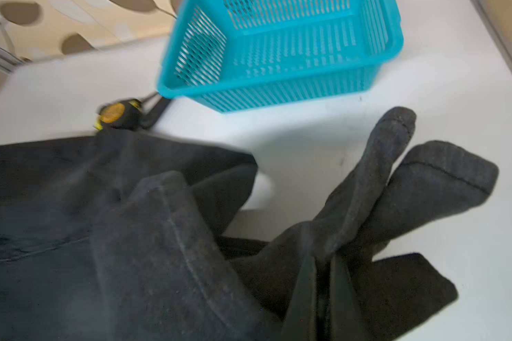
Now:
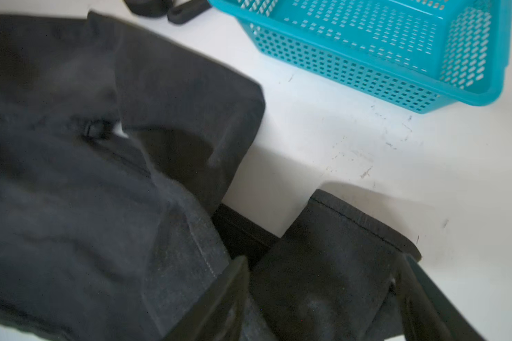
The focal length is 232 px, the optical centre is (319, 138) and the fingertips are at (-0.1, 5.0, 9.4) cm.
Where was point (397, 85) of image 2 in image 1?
[330, 78]
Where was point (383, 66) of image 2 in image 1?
[311, 71]
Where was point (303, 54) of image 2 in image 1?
[251, 95]
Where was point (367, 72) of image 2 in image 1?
[303, 82]
